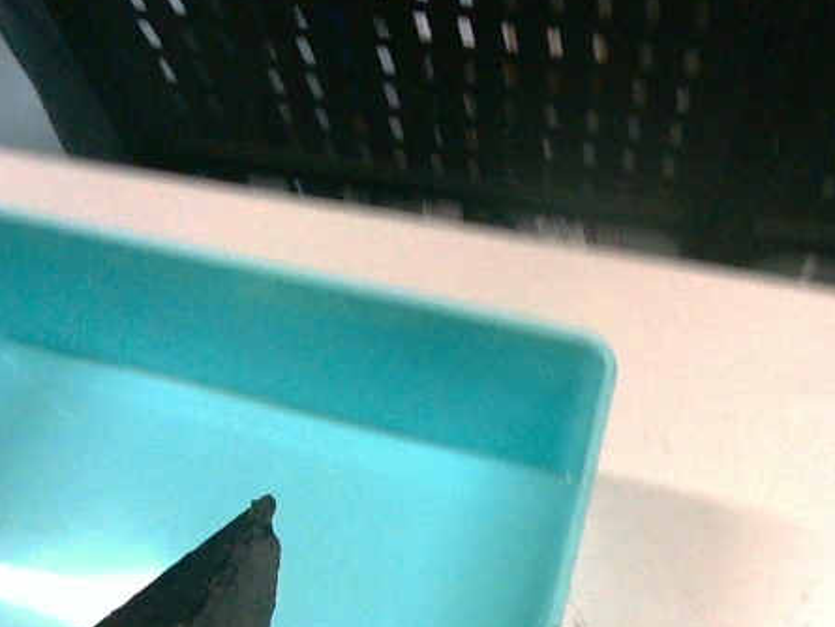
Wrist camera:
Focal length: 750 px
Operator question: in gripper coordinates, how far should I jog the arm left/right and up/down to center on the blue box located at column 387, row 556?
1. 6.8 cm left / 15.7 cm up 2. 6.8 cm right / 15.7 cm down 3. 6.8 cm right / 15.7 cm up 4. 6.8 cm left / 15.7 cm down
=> 4
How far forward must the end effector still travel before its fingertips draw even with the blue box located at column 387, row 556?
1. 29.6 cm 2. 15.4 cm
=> 2
